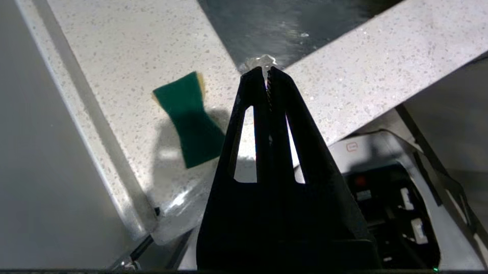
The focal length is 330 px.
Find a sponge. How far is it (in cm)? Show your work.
Location: (178, 94)
Opposite edges: (175, 81), (210, 159)
Span in pixels = sqrt((210 - 175)**2 + (159 - 81)**2) = 85 px
Actual span ~ 9.1 cm
Distance from the camera = focal length * actual span / span in pixels = 330 * 9.1 / 85 = 35.3 cm
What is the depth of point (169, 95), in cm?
35.4
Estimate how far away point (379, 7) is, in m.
0.633
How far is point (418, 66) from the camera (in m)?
0.377
